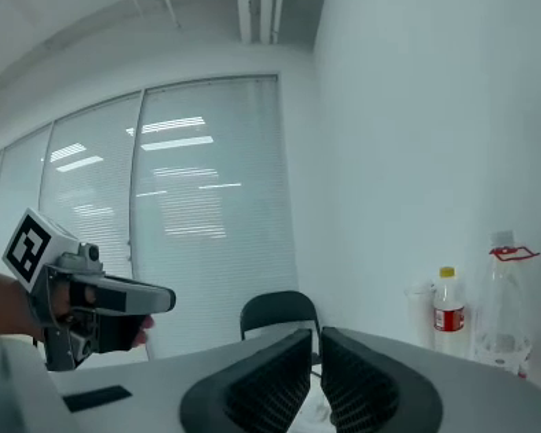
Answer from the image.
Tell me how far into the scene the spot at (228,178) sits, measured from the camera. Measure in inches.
56.6 inches.
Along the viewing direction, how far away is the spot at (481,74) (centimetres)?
19.6 centimetres.
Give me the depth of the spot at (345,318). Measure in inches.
40.7 inches.
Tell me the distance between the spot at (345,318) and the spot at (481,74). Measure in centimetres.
118.0 centimetres.
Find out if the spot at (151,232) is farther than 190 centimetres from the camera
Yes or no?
No.
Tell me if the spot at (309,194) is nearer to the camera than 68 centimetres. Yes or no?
No.
